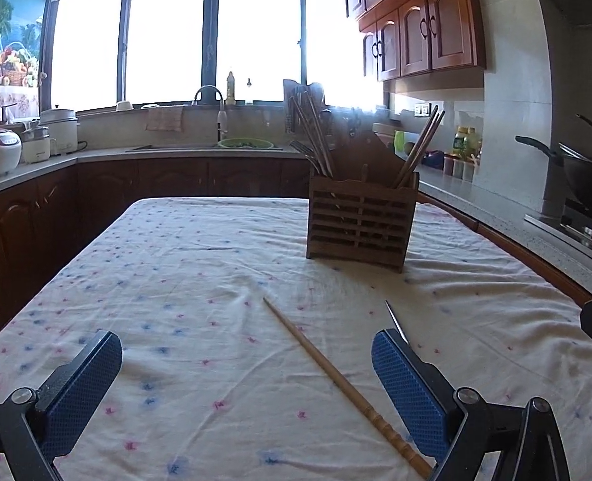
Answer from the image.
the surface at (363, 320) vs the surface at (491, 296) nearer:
surface at (363, 320)
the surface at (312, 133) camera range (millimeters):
384
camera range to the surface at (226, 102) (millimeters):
1780
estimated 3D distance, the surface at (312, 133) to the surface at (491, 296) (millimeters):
329
